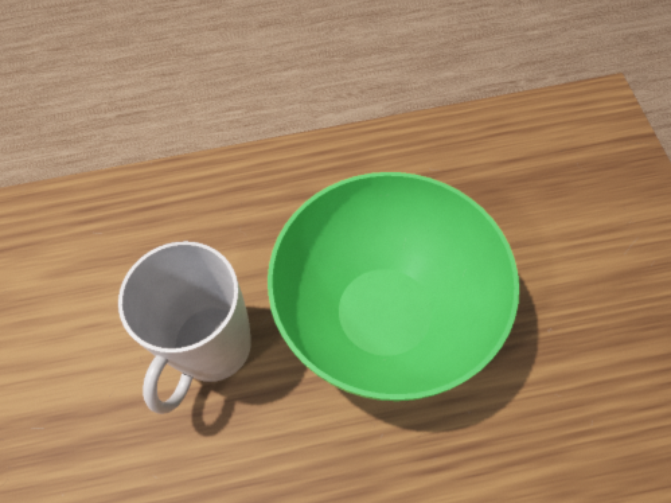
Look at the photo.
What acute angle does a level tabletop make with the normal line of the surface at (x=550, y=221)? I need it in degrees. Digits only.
90
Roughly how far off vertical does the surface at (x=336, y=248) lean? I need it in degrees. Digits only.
43
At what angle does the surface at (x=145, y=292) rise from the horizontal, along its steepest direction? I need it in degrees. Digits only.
88
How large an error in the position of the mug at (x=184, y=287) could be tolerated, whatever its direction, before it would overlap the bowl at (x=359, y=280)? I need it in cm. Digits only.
2
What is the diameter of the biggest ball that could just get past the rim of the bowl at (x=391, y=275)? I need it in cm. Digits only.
19
